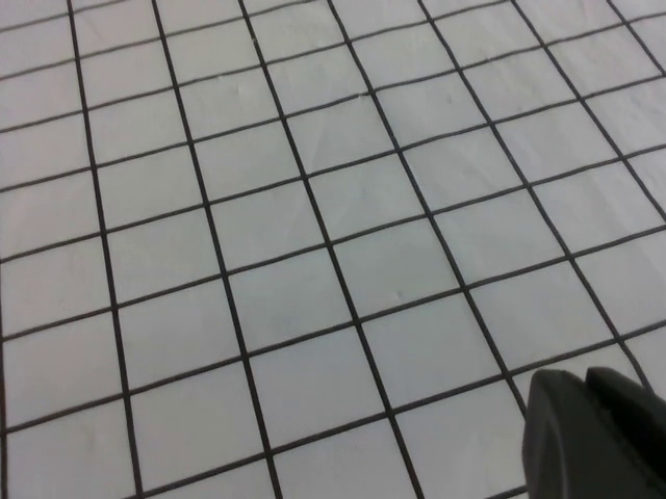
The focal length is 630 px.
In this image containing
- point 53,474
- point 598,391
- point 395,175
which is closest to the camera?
point 598,391

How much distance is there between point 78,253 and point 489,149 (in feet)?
0.732

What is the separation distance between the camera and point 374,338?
0.297 metres

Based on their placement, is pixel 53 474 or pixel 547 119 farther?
pixel 547 119

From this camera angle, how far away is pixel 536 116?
350 mm

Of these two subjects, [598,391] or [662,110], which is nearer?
[598,391]

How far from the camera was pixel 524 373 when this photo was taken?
0.285m

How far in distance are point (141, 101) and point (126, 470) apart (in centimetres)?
21.2

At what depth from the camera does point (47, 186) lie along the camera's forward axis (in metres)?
0.346

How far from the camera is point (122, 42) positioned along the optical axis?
40.1 centimetres

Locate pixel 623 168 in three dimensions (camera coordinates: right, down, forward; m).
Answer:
(0.154, -0.046, 0.331)

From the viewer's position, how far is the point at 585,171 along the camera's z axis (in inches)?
13.05

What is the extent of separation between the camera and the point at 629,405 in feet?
0.312

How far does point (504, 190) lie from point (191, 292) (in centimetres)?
16.9

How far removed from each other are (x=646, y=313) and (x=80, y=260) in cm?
27.6

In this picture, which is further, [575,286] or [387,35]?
[387,35]

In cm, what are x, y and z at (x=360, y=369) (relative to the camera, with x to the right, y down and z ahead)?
(1.4, 5.1, 28.8)

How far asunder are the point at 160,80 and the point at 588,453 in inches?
13.98

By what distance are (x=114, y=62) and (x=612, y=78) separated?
0.968ft

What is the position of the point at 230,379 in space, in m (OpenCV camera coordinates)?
(-0.045, 0.056, 0.286)

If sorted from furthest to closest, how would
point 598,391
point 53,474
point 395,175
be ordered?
point 395,175
point 53,474
point 598,391

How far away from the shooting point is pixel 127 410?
284 mm

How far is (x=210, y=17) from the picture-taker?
40.8cm
